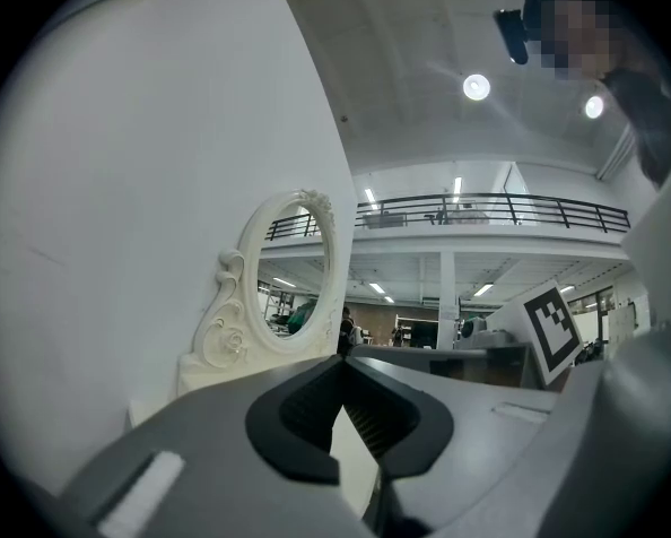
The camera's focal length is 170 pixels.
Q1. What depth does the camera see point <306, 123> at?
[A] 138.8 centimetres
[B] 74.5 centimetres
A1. [B]

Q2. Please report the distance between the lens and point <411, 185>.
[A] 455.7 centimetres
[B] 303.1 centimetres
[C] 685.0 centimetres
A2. [A]

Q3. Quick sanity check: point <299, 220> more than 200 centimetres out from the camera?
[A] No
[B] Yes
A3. [B]

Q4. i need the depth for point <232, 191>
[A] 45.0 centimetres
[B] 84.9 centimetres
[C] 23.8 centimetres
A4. [A]

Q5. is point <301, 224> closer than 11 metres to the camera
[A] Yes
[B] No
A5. [A]

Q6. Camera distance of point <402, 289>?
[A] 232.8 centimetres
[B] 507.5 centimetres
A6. [B]

